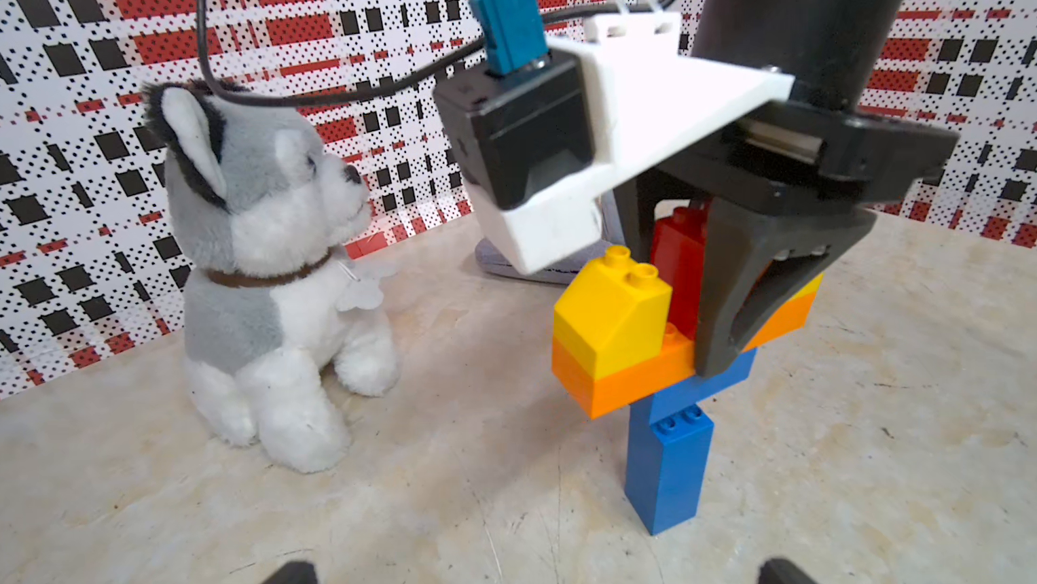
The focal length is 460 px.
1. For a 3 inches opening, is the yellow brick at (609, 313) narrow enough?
Yes.
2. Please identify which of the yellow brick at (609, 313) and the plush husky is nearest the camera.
The yellow brick.
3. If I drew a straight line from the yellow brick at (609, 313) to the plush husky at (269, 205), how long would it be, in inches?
8.5 inches.
